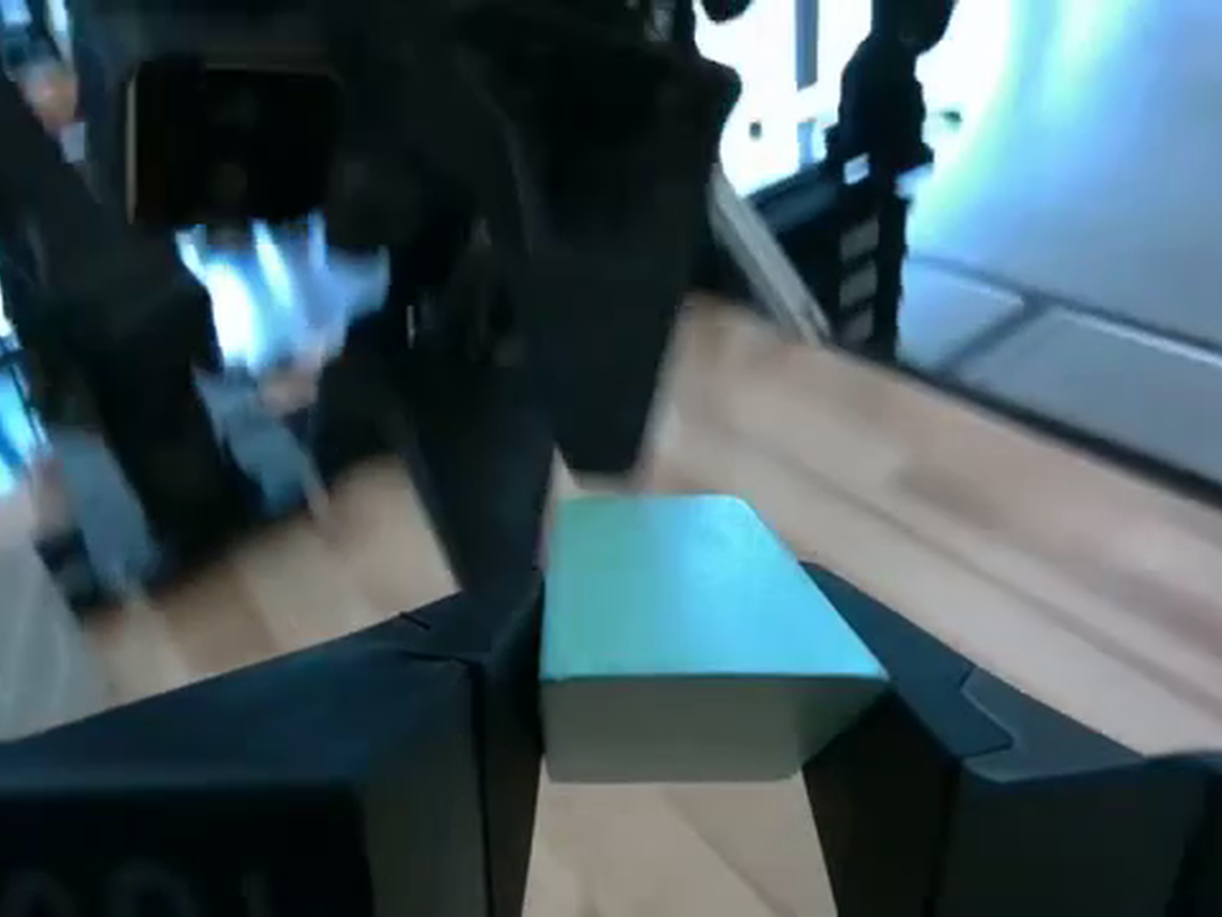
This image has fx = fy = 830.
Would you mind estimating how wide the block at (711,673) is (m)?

Maybe 0.031 meters.

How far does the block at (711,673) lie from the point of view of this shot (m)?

About 0.075 meters.

